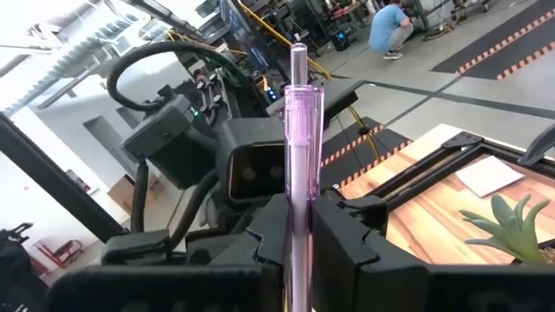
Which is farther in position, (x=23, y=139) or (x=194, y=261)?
(x=23, y=139)

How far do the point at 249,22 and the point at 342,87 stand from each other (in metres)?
0.405

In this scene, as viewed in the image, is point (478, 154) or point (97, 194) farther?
point (97, 194)

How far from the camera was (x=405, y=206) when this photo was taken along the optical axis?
596 millimetres

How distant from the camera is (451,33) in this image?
3.735 metres

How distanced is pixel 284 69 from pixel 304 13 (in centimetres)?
460.0

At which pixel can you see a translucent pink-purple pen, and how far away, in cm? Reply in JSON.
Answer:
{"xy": [298, 148], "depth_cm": 10.3}

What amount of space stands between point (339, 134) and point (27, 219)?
4.505 metres

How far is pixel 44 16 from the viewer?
3652 mm

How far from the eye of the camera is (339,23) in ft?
17.354

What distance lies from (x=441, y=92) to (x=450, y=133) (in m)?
2.341

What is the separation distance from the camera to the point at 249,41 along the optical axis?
3.561 ft

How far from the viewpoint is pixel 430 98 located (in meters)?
2.687

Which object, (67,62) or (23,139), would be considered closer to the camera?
(23,139)

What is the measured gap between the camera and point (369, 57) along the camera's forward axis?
16.583ft

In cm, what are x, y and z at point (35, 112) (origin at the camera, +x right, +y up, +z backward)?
(-376.0, 72.2, -439.5)

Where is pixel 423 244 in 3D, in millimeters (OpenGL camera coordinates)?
(265, -155, -500)

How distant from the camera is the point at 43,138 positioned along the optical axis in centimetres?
438.8
